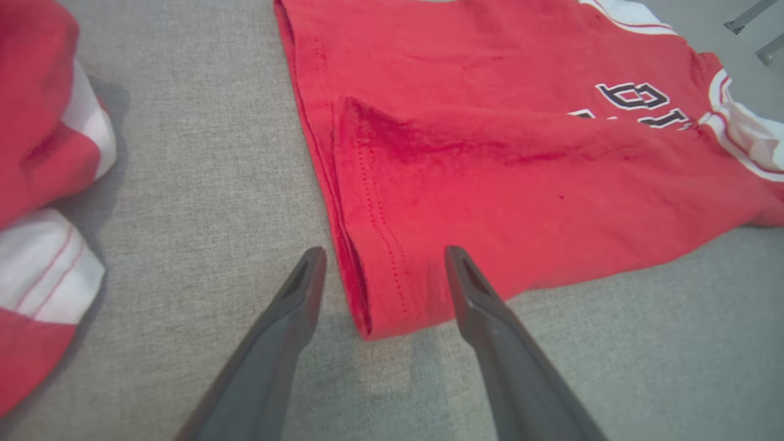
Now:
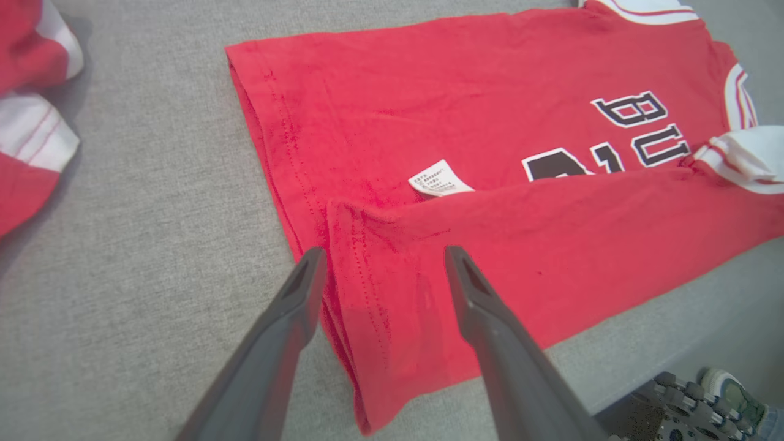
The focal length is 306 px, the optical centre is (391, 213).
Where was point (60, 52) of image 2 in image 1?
[90, 152]
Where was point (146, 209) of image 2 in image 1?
[190, 375]
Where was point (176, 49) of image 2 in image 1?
[238, 143]
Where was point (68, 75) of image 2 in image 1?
[97, 176]
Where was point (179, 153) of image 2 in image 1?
[237, 293]
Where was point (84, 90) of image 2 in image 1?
[115, 192]
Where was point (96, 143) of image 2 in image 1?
[127, 273]
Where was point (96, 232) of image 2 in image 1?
[121, 408]
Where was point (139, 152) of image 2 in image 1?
[185, 289]
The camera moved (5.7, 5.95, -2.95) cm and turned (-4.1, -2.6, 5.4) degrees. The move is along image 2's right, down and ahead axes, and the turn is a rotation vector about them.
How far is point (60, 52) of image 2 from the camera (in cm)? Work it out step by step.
In image 1: (90, 152)
Lens distortion: too large to triangulate
Estimated depth ~ 13.8 cm
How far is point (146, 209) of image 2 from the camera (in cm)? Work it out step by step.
In image 1: (190, 375)
Lens distortion: small
Without the rotation = (190, 375) rotated by (4.1, 2.6, -5.4) degrees = (230, 360)
Shift in y = 360 - 209 = 151 px
Pixels from centre = 360 - 213 = 147 px
Depth = (focal length * move down - pixels from centre * move ahead) / shift = (306 * 5.95 - 147 * (-2.95)) / 151 = (1820.7 - (-433.65)) / 151 = 2254.35 / 151 = 14.9 cm
